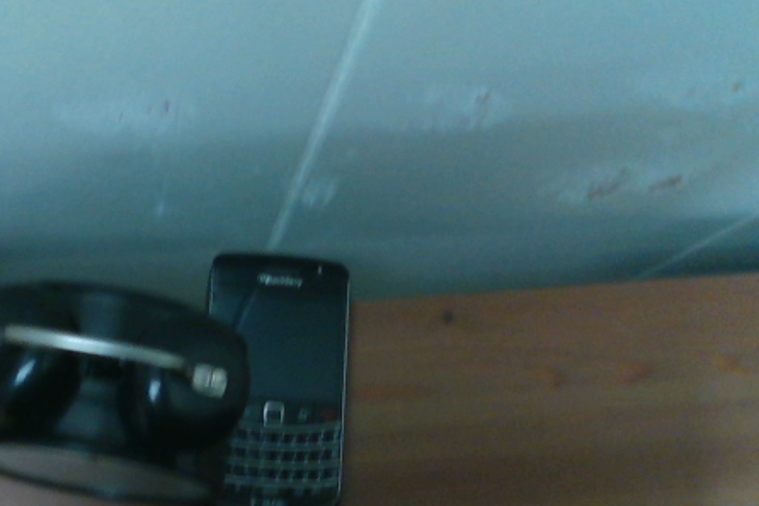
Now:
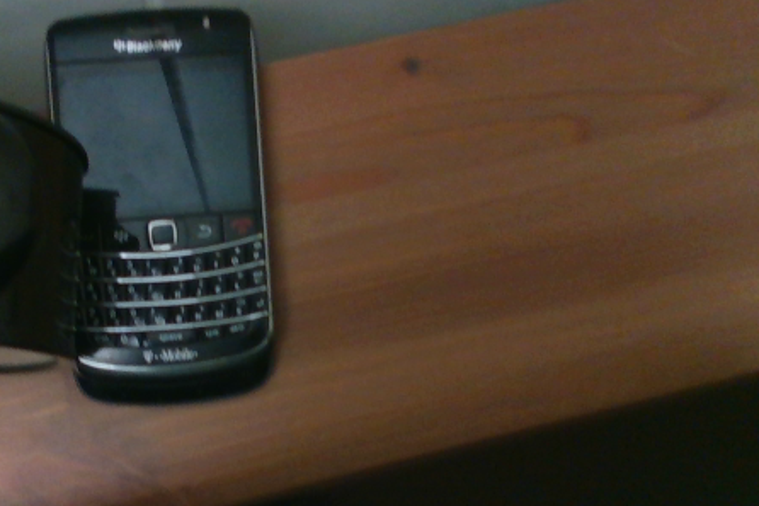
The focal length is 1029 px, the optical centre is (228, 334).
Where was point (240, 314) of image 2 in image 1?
[319, 481]
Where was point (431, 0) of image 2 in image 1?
[452, 270]
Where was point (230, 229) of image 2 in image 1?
[319, 416]
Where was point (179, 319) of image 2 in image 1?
[277, 478]
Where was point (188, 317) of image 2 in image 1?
[283, 478]
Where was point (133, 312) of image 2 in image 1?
[246, 469]
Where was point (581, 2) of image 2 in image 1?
[565, 292]
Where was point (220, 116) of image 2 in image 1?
[319, 339]
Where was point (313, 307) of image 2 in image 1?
[369, 480]
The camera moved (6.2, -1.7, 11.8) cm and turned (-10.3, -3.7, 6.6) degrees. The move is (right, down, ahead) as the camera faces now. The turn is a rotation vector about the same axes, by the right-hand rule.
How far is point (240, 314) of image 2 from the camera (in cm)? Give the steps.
Same point in image 1: (319, 481)
Lens distortion: small
Without the rotation = (319, 481) rotated by (10.3, 3.7, -6.6) degrees = (391, 281)
Parallax in x = 391 − 240 = 151 px
Pixels from centre = 391 − 228 = 163 px
Depth = (focal length × move right − pixels from centre × move ahead) ÷ parallax = (1029 × 6.2 − 163 × 11.8) ÷ 151 = (6379.8 − 1923.4) ÷ 151 = 4456.4 ÷ 151 = 29.5 cm
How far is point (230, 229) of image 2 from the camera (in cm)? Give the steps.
Same point in image 1: (319, 416)
Lens distortion: small
Without the rotation = (319, 416) rotated by (10.3, 3.7, -6.6) degrees = (385, 216)
Parallax in x = 385 − 230 = 155 px
Pixels from centre = 385 − 228 = 157 px
Depth = (focal length × move right − pixels from centre × move ahead) ÷ parallax = (1029 × 6.2 − 157 × 11.8) ÷ 155 = (6379.8 − 1852.6) ÷ 155 = 4527.2 ÷ 155 = 29.2 cm
